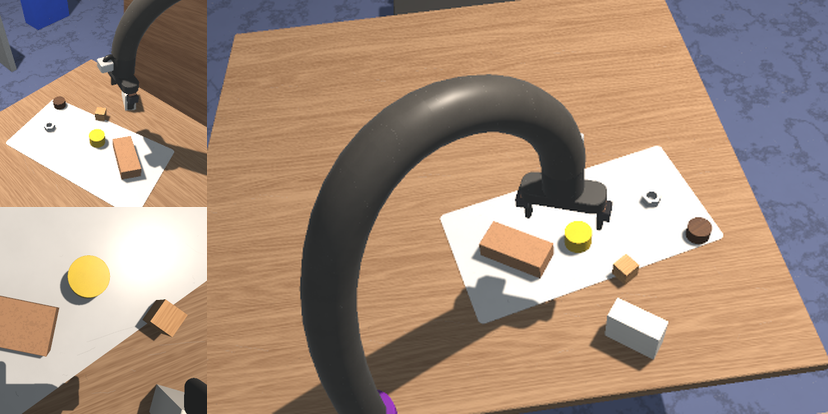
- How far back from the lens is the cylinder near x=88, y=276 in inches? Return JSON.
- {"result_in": 9.9}
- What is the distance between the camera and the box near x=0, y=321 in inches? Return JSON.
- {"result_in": 9.3}
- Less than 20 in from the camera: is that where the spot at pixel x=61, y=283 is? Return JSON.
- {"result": true}
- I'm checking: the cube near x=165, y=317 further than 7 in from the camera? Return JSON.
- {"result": true}
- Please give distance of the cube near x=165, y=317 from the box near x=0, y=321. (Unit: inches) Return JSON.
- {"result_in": 7.6}
